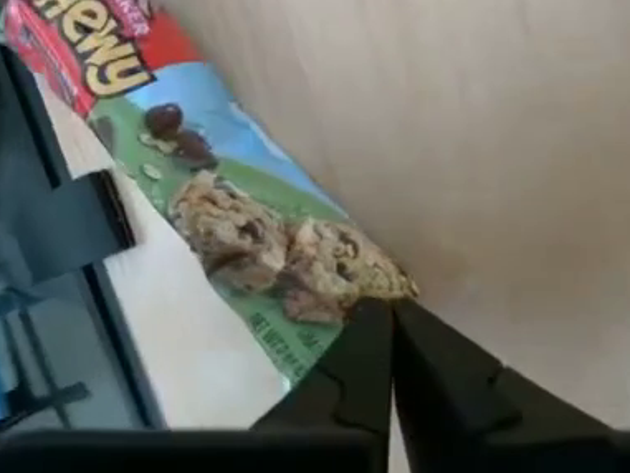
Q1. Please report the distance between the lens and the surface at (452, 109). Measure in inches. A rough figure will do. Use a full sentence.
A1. From the lens, the surface at (452, 109) is about 4 inches away.

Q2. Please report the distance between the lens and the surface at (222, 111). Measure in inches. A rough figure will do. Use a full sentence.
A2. From the lens, the surface at (222, 111) is about 5 inches away.

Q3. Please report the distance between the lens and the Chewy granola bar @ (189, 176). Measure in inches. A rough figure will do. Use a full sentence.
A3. From the lens, the Chewy granola bar @ (189, 176) is about 5 inches away.

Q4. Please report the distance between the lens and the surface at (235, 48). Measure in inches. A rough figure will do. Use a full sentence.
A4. From the lens, the surface at (235, 48) is about 5 inches away.

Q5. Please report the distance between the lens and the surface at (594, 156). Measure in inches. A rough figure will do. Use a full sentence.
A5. From the lens, the surface at (594, 156) is about 4 inches away.

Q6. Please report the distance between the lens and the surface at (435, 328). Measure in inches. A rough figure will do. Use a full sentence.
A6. From the lens, the surface at (435, 328) is about 3 inches away.

